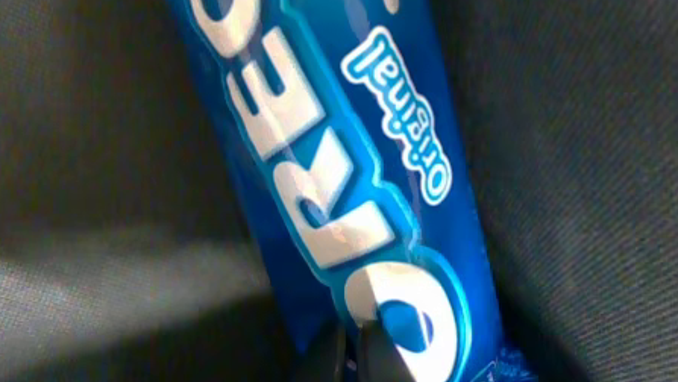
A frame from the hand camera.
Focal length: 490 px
Point (x=194, y=229) nearer to the lens than point (x=252, y=187)? Answer yes or no.
Answer: no
So is point (x=295, y=167) further from the camera than 0.052 m, would you say? Answer yes or no.
Answer: yes
Can you estimate how far point (x=295, y=167) is from point (x=9, y=169)?
Answer: about 0.066 m
